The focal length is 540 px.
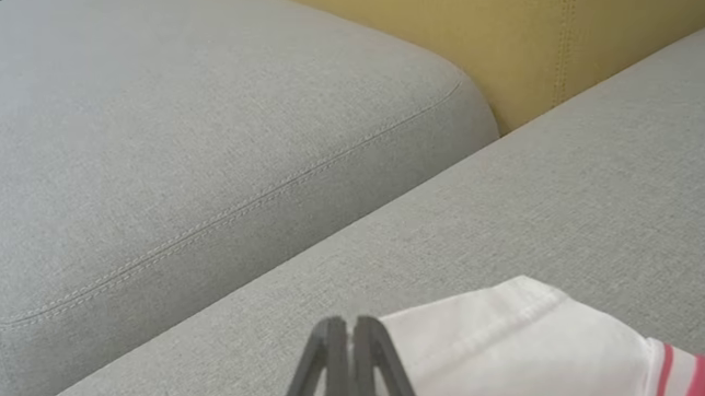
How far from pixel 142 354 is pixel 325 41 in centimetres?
45.1

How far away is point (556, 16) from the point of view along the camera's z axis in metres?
0.56

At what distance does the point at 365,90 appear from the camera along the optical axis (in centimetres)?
55.8

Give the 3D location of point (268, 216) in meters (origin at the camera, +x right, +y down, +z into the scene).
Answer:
(-0.073, 0.017, 0.474)

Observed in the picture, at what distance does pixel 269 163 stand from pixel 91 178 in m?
0.16

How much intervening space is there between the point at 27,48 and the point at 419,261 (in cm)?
78.5

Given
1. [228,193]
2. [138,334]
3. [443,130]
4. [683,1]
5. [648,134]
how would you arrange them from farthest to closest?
1. [683,1]
2. [443,130]
3. [228,193]
4. [138,334]
5. [648,134]

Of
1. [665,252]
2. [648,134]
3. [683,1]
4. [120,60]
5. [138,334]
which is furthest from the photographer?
[120,60]

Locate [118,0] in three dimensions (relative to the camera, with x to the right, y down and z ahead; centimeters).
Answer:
(-39.9, -33.4, 96.7)

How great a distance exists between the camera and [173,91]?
590 millimetres

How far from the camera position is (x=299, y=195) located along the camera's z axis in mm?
488

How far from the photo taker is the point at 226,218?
0.46 metres

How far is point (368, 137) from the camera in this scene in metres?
0.52

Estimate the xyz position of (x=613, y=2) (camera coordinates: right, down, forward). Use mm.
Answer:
(255, -189, 556)

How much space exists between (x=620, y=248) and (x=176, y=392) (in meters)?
0.25

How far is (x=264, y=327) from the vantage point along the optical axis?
29.7 cm

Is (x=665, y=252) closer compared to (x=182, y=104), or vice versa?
(x=665, y=252)

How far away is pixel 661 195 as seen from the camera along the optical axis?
12.30 inches

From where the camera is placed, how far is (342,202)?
1.655 feet

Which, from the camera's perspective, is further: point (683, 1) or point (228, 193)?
point (683, 1)

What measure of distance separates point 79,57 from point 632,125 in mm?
674

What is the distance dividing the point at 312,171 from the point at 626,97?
0.27m
